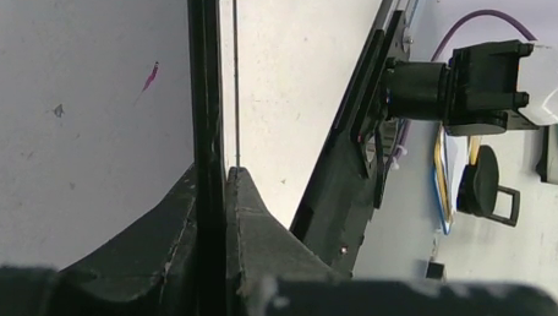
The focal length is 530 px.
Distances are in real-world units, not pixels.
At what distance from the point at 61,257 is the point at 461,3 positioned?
0.76 meters

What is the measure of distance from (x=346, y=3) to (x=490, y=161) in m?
2.09

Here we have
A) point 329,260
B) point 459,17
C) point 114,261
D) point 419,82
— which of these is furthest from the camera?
point 459,17

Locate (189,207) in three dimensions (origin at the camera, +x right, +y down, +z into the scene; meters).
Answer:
(-0.018, 0.010, 0.107)

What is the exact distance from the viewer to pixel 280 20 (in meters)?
0.36

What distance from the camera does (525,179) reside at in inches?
107.58

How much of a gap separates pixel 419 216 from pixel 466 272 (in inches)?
77.53

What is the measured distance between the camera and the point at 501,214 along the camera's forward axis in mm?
2621

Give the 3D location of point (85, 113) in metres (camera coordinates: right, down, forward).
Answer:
(-0.079, -0.018, 0.210)

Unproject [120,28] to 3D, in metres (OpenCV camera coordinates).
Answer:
(-0.069, -0.056, 0.222)

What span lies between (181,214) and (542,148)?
3.00m

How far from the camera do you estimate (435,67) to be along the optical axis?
0.54 metres

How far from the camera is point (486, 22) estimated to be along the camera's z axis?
824mm

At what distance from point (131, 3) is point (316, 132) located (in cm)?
23.6

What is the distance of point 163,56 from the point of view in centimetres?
25.1

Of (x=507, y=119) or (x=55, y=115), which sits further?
(x=507, y=119)

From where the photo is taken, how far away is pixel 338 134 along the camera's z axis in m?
0.48

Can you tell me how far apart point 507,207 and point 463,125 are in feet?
7.58

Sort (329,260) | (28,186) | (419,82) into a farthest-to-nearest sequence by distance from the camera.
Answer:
(419,82), (329,260), (28,186)

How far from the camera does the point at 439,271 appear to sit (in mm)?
1016

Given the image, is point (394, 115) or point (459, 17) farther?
point (459, 17)

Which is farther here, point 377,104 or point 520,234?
point 520,234

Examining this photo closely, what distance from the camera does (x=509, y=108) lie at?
48.4 cm
